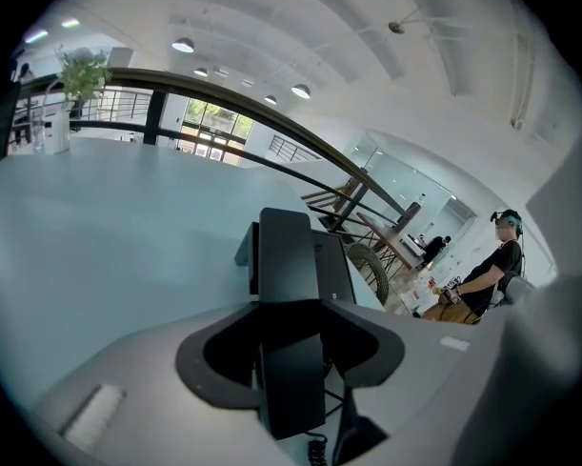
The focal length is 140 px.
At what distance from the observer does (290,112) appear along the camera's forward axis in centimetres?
536.8

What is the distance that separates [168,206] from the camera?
0.217 m

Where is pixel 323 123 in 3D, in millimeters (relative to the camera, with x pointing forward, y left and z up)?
(3882, -1047, 3505)

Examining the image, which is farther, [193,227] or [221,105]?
[221,105]

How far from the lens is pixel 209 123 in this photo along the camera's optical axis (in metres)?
5.018

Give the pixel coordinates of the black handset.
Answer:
[288, 256]

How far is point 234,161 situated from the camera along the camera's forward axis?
6666 mm

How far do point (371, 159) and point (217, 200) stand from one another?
512.0 centimetres

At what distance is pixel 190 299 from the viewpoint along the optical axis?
0.140 meters

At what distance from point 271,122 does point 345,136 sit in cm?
371.9

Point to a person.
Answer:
[491,279]

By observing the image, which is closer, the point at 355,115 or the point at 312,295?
the point at 312,295

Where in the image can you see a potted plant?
(80, 78)

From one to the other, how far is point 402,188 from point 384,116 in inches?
79.14

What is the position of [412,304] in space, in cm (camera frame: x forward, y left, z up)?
(178.3, -196.8, -116.0)

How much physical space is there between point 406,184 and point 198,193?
15.662 ft

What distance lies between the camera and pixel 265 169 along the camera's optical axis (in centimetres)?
210.2

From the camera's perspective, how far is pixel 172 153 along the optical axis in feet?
1.210

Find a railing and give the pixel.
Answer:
(271,131)

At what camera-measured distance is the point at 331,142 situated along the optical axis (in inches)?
143.00

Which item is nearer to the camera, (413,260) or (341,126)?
(413,260)
